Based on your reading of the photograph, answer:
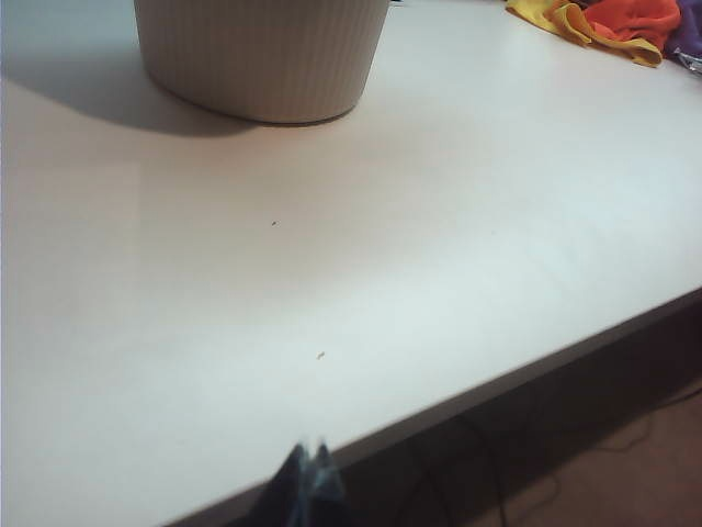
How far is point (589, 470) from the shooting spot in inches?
43.05

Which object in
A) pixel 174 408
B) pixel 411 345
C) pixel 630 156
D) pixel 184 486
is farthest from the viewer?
pixel 630 156

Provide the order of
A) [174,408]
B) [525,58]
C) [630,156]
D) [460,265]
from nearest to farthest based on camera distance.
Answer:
1. [174,408]
2. [460,265]
3. [630,156]
4. [525,58]

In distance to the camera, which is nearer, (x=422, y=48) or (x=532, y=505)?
(x=422, y=48)

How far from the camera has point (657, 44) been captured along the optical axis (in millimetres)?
813

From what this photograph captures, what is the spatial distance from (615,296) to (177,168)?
293 millimetres

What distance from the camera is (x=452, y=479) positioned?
39.57 inches

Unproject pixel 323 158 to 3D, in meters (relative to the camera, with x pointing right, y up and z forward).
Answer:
(-0.028, 0.078, 0.367)

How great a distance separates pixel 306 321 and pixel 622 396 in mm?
1269

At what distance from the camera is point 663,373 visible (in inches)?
53.44

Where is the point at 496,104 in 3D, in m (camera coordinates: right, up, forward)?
(0.140, 0.165, 0.516)

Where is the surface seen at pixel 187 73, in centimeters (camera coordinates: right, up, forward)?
(-12.7, 14.0, 36.6)

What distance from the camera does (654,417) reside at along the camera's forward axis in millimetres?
1239

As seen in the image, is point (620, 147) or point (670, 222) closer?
point (670, 222)

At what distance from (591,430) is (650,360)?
358 millimetres

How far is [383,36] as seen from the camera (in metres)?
0.597

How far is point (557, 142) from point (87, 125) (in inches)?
15.75

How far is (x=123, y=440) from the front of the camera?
189mm

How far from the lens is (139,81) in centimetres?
39.2

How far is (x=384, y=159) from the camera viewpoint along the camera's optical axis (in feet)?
1.268

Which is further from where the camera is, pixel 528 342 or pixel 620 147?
pixel 620 147

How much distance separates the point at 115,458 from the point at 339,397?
9.0 centimetres

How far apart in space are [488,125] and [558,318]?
0.804 feet
